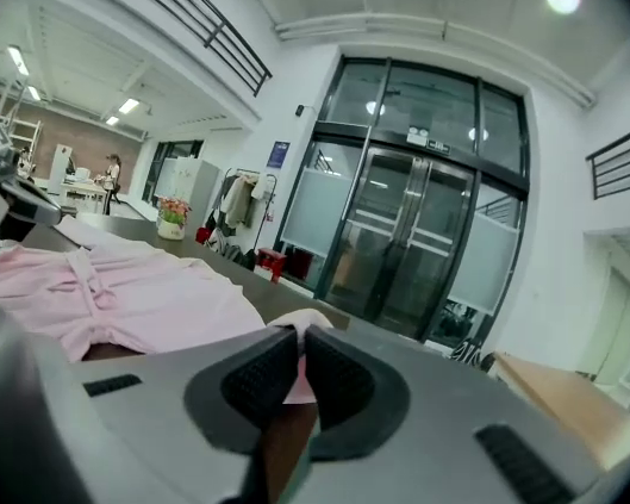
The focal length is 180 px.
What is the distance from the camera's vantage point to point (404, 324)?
2.325 m

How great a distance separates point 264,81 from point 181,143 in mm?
3259

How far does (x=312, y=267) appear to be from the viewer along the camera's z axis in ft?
9.157

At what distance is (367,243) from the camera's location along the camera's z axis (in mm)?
2460

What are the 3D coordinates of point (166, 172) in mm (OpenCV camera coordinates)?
(-4489, -2377, 4085)

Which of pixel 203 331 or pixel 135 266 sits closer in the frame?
pixel 203 331

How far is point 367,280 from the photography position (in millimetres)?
2471

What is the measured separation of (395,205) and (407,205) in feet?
0.531

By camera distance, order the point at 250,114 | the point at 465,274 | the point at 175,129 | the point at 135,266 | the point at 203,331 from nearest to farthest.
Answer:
the point at 203,331, the point at 135,266, the point at 465,274, the point at 250,114, the point at 175,129

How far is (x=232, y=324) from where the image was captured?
34.4 cm

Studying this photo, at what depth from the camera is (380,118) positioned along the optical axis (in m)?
2.366

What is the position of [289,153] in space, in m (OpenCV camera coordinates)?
(-0.366, -1.498, 2.467)

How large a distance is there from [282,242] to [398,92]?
128.53 inches

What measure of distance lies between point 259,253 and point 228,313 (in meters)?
2.056

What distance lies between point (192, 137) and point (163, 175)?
68.85 inches

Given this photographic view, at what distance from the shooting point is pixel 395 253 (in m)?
2.340

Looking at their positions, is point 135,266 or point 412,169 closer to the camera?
point 135,266

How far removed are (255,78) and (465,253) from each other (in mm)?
4528

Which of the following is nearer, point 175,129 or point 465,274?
point 465,274

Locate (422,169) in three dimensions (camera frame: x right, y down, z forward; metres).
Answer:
(1.509, -1.116, 2.169)

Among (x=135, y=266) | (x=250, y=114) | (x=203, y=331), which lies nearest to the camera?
(x=203, y=331)

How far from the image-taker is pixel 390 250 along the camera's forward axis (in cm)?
236.4

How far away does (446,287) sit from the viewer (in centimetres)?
210.8
